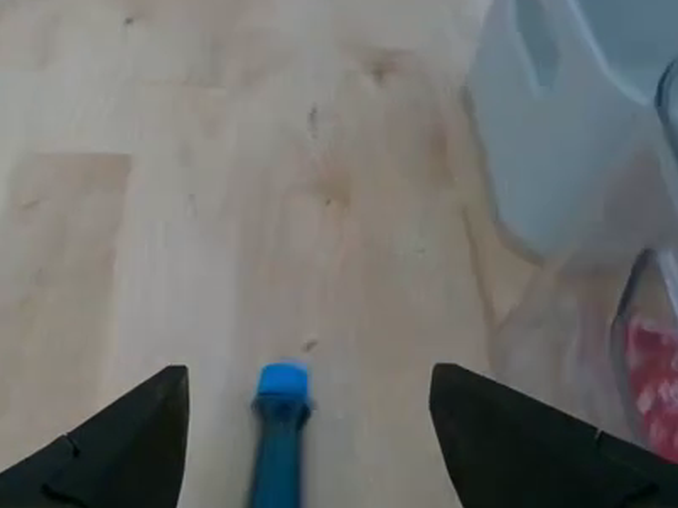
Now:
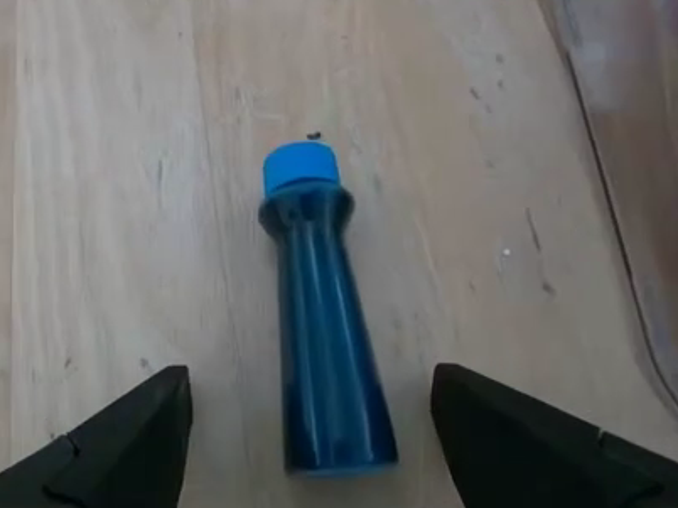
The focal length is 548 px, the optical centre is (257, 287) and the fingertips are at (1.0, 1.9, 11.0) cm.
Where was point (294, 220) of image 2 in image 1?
[271, 417]
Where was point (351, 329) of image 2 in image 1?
[292, 501]
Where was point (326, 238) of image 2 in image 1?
[289, 435]
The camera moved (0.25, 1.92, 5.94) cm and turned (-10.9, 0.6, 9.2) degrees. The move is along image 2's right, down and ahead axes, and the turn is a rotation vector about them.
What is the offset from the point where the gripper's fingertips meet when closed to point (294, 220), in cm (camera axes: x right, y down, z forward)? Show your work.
Same point in image 1: (271, 417)
Lens distortion: small
Corrected for the turn = (271, 417) rotated by (10.9, -0.6, -9.2) degrees = (277, 307)
Shift in y = 307 − 220 = 87 px
Pixels from centre = 307 − 287 = 20 px
Depth = (focal length × move down − pixels from centre × move ahead) / shift = (548 × 1.92 − 20 × 5.94) / 87 = (1052.16 − 118.8) / 87 = 933.36 / 87 = 10.7 cm
Right of the camera = (x − centre x) × depth / focal length = (294 − 257) × 10.7 / 548 = 0.7 cm
Down from the camera = (y − centre y) × depth / focal length = (220 − 287) × 10.7 / 548 = -1.3 cm
From the fingertips = (right, down, depth) − fingertips = (0.7, -1.3, 10.7) − (1.0, 1.9, 11.0) = (-0.3, -3.2, -0.3) cm
Would closing now pinch that exact spot? no
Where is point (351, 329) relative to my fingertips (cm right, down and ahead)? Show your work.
Same point in image 1: (292, 501)
Lens distortion: small
Corrected for the turn = (292, 501) rotated by (10.9, -0.6, -9.2) degrees = (308, 381)
Shift in y = 381 − 329 = 52 px
Pixels from centre = 381 − 287 = 94 px
Depth = (focal length × move down − pixels from centre × move ahead) / shift = (548 × 1.92 − 94 × 5.94) / 52 = (1052.16 − 558.36) / 52 = 493.8 / 52 = 9.5 cm
Right of the camera = (x − centre x) × depth / focal length = (351 − 257) × 9.5 / 548 = 1.6 cm
Down from the camera = (y − centre y) × depth / focal length = (329 − 287) × 9.5 / 548 = 0.7 cm
From the fingertips = (right, down, depth) − fingertips = (1.6, 0.7, 9.5) − (1.0, 1.9, 11.0) = (0.6, -1.2, -1.5) cm
Would closing now pinch that exact spot? maybe
